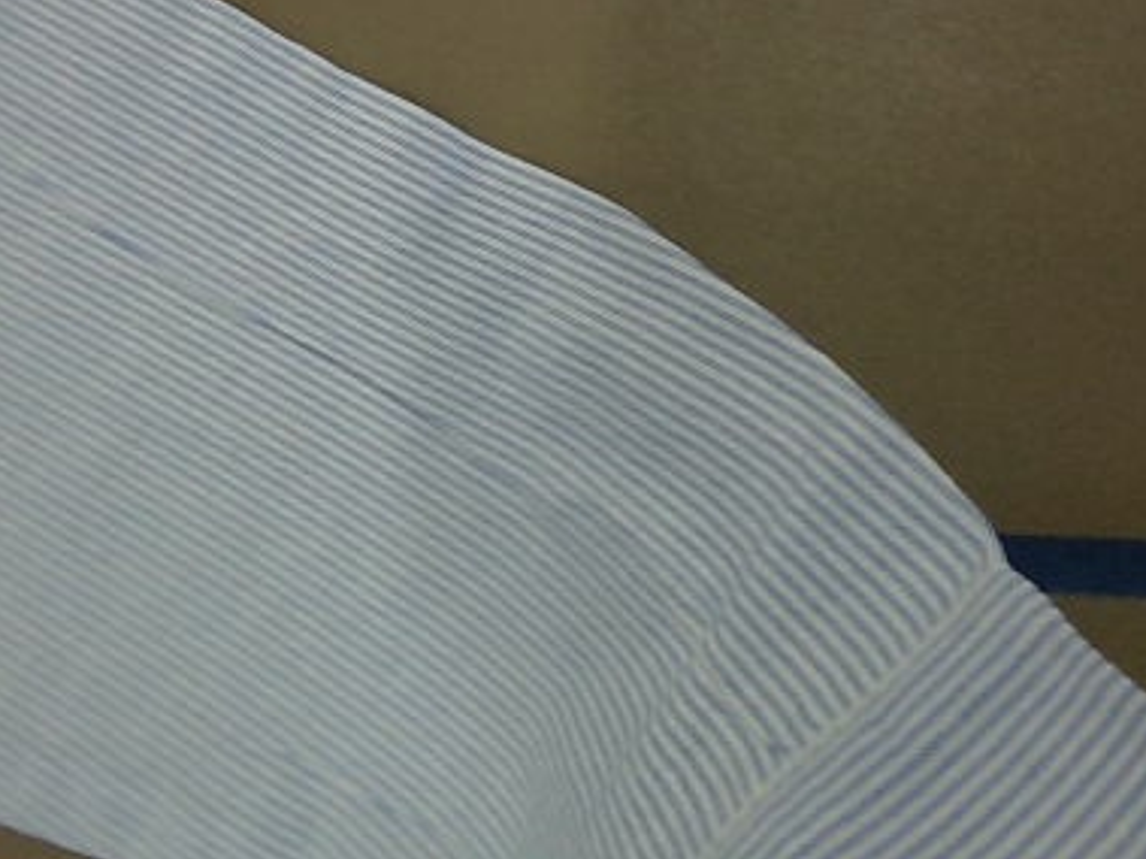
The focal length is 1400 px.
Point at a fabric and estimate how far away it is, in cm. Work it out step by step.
Location: (161, 458)
Edge pixels: (105, 858), (518, 161)
Size in the image = √((518 − 105)² + (858 − 161)²) = 810 px
True size ≈ 15.3 cm
Distance from the camera = focal length × true size ÷ size in the image = 1400 × 15.3 ÷ 810 = 26.4 cm
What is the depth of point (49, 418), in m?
0.28
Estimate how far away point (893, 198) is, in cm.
25.2
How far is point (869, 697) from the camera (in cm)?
16.5
